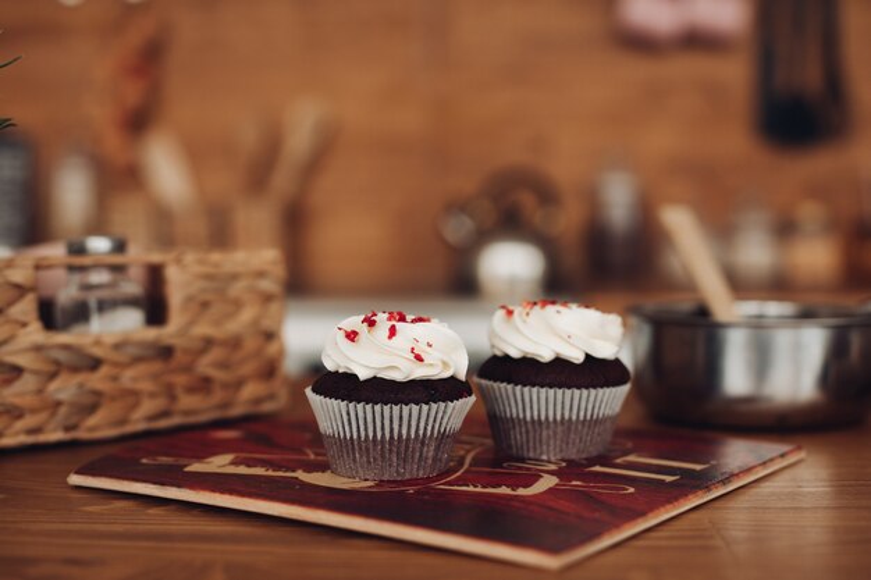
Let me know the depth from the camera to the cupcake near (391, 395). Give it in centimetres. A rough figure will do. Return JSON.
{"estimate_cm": 66}
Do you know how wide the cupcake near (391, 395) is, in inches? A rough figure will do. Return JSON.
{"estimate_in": 3}
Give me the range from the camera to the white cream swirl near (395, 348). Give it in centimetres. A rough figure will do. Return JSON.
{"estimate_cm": 66}
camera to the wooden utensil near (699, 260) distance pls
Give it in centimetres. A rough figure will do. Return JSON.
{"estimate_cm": 81}
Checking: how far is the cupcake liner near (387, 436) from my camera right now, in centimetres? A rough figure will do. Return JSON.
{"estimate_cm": 65}
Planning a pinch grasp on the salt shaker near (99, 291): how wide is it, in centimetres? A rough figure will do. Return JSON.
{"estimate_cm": 4}
